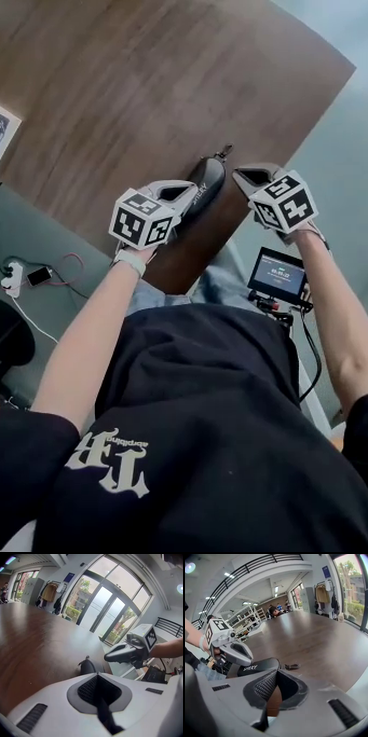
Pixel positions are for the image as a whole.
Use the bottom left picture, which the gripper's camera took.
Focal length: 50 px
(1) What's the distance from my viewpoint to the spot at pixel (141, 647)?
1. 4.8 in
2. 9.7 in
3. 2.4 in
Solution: 1.
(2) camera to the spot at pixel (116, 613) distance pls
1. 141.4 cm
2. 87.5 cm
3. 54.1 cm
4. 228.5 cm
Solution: 4.
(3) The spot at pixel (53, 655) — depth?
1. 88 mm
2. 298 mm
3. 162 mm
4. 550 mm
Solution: 3.
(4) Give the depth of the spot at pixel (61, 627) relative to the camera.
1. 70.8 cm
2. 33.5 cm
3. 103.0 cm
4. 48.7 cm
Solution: 2.
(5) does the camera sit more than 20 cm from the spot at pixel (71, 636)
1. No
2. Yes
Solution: 2.
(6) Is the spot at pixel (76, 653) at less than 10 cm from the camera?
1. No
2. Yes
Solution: 1.
